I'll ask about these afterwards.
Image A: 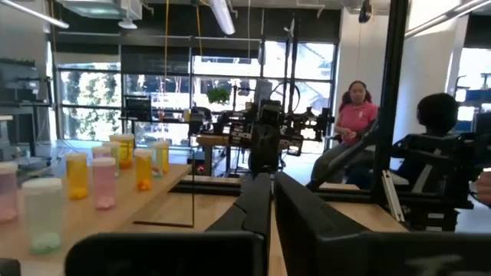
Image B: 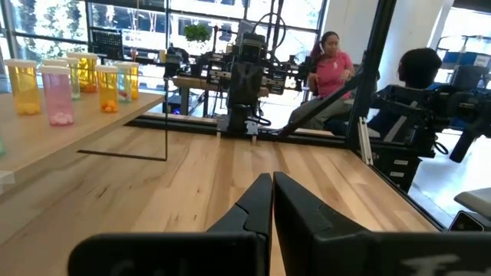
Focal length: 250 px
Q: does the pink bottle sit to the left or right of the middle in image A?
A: Left.
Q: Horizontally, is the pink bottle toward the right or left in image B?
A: Left.
